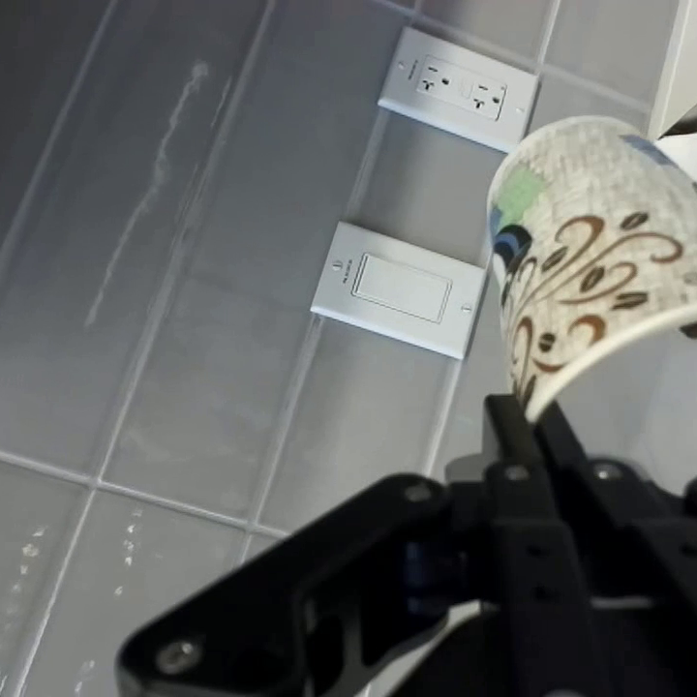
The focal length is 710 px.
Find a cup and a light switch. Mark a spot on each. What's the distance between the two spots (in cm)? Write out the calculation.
Cup: at (630, 262), depth ≈ 15.2 cm
Light switch: at (398, 287), depth ≈ 51.8 cm
Difference in the image plane ≈ 5.8 cm
Depth difference = 51.8 − 15.2 = 36.6 cm
Distance = √(difference in the image plane² + depth difference²) = √(5.8² + 36.6²) = 37.1 cm
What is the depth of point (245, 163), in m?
0.531
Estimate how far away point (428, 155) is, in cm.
55.4
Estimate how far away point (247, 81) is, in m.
0.548
